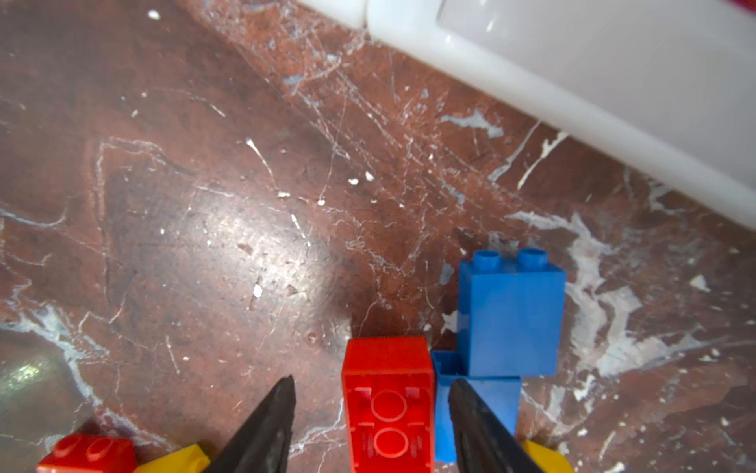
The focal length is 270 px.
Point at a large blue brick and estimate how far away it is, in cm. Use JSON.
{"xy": [510, 291], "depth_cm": 9.1}
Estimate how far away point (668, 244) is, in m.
0.10
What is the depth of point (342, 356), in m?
0.12
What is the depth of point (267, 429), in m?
0.07
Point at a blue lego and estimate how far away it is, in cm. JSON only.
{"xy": [497, 391], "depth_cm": 10.1}
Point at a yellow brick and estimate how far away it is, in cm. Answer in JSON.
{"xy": [185, 457], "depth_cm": 12.8}
